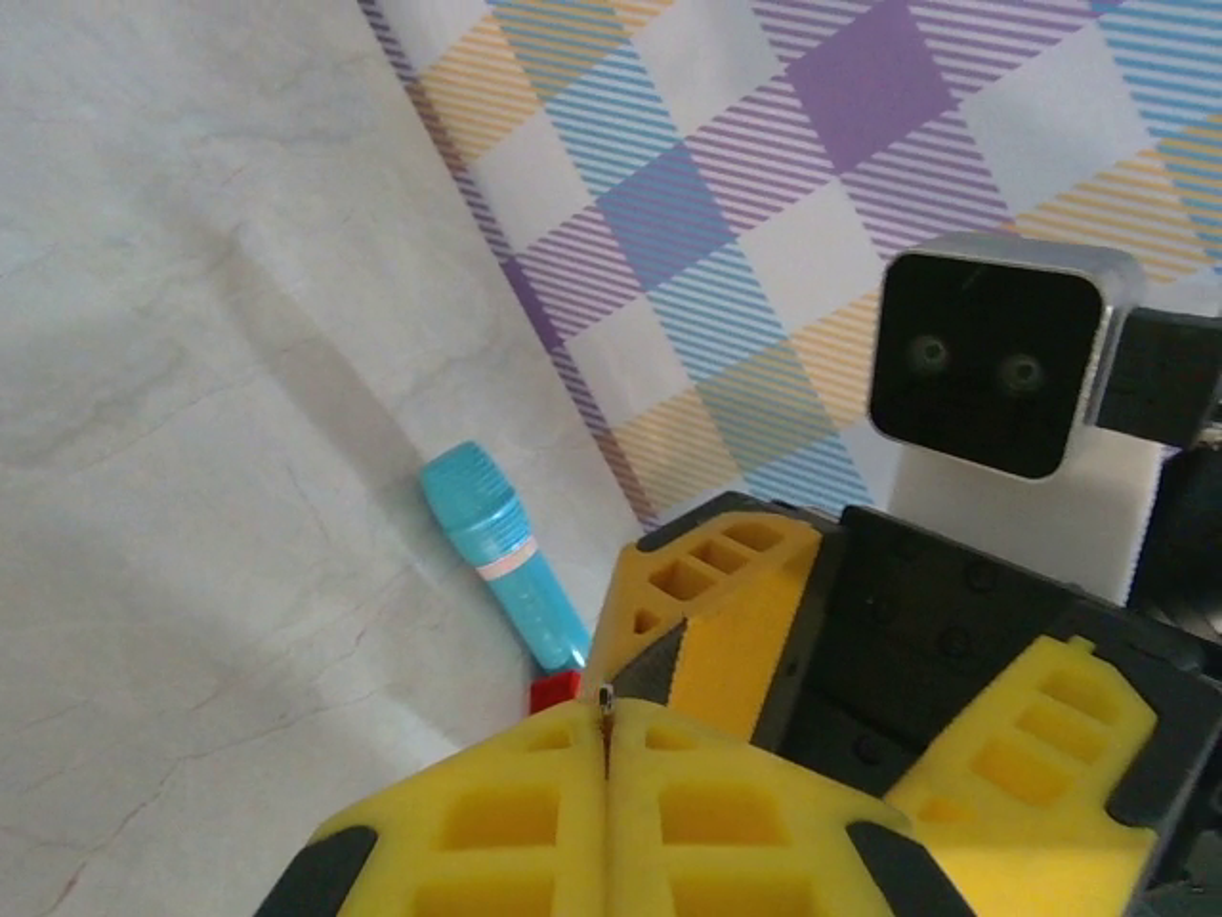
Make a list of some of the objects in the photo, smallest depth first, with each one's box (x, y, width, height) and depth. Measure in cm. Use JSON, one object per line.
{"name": "blue toy microphone", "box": [420, 441, 170, 233], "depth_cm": 39.8}
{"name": "checkered tablecloth", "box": [361, 0, 861, 525], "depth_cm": 60.2}

